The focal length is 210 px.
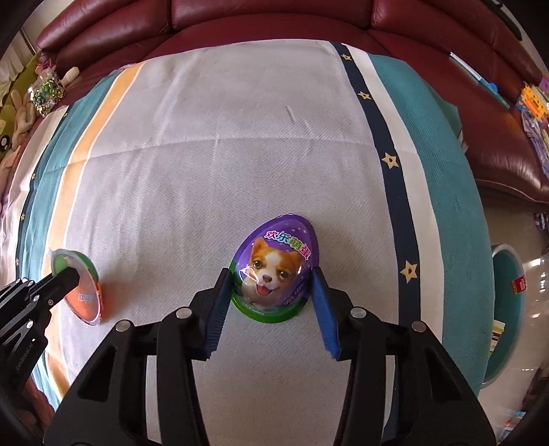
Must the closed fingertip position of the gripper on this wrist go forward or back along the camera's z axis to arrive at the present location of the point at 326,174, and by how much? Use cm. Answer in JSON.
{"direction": "forward", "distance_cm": 2.0}

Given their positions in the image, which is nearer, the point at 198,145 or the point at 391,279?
the point at 391,279

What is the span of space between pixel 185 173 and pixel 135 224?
0.059 m

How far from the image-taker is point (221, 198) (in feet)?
0.482

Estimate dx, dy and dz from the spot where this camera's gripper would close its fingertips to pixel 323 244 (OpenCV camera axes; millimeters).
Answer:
(33, -21, 4)

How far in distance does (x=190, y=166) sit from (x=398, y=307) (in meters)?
0.188

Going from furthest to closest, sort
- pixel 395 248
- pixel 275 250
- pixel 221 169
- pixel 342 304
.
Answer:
pixel 221 169
pixel 395 248
pixel 275 250
pixel 342 304

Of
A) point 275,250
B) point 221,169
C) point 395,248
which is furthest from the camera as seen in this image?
point 221,169

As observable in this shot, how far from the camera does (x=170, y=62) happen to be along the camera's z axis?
0.226 m

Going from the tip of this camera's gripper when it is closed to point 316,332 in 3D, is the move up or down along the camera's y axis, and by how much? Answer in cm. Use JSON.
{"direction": "down", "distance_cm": 3.2}

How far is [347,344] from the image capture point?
0.063 metres

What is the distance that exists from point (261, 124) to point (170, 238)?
0.388ft

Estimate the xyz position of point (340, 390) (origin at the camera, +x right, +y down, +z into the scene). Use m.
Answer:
(0.046, 0.112, 0.101)

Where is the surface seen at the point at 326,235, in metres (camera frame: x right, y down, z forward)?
(0.036, 0.009, 0.135)

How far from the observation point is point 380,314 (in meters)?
0.116

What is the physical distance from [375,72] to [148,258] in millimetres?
317

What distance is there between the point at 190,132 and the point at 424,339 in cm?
21.4

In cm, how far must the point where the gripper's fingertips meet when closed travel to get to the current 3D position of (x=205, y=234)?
5.4

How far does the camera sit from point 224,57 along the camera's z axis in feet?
0.708

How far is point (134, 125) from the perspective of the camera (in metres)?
0.181

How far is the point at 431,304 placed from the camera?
0.373 ft

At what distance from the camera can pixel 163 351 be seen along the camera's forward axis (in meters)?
0.052

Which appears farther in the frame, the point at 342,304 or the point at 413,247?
the point at 413,247

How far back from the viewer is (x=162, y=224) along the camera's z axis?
142 millimetres

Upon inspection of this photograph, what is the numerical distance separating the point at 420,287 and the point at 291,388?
0.370ft

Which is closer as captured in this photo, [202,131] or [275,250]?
[275,250]

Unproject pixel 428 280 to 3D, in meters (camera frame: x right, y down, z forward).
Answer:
(0.116, 0.044, 0.120)
